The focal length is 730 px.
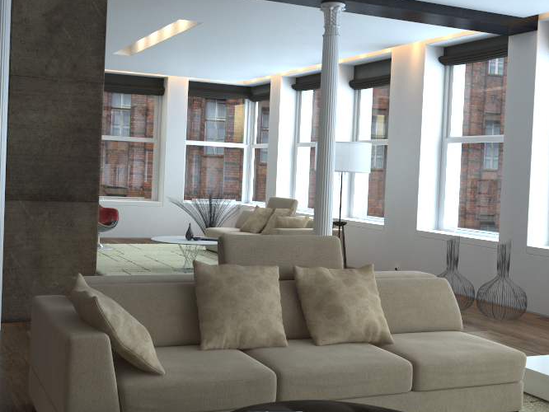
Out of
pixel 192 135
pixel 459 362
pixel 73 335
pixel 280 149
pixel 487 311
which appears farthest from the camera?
pixel 192 135

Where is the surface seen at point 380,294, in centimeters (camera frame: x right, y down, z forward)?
(63, 53, 447)

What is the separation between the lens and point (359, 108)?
36.6 feet

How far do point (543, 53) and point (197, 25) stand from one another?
3.77m

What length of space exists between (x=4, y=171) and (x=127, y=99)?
26.6 feet

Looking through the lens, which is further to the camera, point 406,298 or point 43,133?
point 43,133

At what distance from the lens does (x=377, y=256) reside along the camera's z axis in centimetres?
1006

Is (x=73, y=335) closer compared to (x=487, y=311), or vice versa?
(x=73, y=335)

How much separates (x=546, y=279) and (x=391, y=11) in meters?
3.07

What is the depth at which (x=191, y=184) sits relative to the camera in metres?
14.0

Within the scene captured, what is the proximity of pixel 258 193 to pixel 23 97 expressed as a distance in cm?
859

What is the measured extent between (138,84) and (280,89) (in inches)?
107

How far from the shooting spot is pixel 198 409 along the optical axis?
10.9ft

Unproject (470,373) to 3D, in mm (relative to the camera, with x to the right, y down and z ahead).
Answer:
(1039, 892, 4015)

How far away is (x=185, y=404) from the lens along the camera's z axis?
129 inches

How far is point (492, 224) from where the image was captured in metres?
8.65

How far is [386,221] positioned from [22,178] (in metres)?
5.42

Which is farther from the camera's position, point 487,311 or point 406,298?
point 487,311

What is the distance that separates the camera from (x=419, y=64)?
30.6 ft

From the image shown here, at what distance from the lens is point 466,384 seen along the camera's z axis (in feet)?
13.2

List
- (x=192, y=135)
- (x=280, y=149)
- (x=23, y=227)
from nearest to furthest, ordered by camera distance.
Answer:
(x=23, y=227) → (x=280, y=149) → (x=192, y=135)

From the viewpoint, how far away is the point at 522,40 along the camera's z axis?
308 inches

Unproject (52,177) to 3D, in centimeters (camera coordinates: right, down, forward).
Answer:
(-183, -23, 593)
